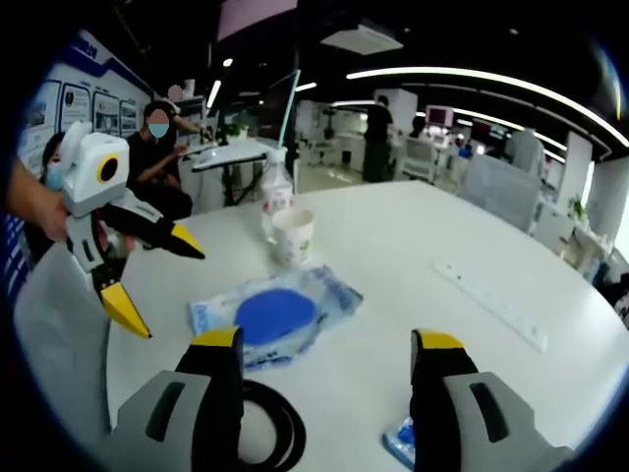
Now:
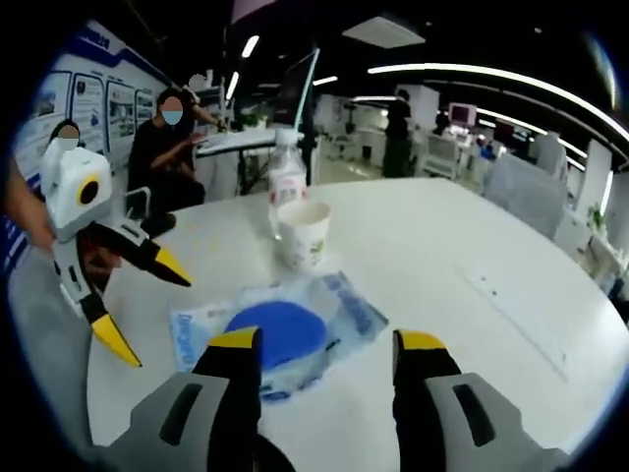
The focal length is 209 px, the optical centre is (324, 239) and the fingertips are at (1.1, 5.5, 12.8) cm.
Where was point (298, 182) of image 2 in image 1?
[286, 193]
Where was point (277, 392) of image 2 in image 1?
[282, 357]
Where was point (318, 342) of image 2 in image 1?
[311, 317]
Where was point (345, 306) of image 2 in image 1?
[330, 290]
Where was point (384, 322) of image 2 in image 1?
[360, 299]
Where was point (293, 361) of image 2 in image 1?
[292, 332]
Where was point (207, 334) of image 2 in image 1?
[221, 321]
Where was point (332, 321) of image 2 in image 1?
[321, 301]
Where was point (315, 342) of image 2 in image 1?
[309, 317]
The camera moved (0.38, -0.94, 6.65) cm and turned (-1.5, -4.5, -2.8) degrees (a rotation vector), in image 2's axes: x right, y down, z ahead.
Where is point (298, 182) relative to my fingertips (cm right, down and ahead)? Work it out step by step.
In image 1: (286, 193)
Lens distortion: small
With the camera's turn undone = (286, 193) rotated by (1.5, 4.5, 2.8) degrees = (305, 186)
Parallax in x = 305 − 298 = 7 px, too small to triangulate
Depth ≈ 29.2 cm
Right of the camera ≈ -3.7 cm
Down from the camera ≈ -8.3 cm
Offset = (right, down, depth) − fingertips = (-3.7, -8.3, 29.2) − (1.1, 5.5, 12.8) = (-4.8, -13.8, 16.4) cm
Between the fingers? no
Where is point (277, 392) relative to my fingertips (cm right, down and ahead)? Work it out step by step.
In image 1: (282, 357)
Lens distortion: too large to triangulate
Depth ≈ 14.0 cm
Right of the camera ≈ -4.0 cm
Down from the camera ≈ 13.1 cm
Offset = (right, down, depth) − fingertips = (-4.0, 13.1, 14.0) − (1.1, 5.5, 12.8) = (-5.1, 7.6, 1.2) cm
Between the fingers? no
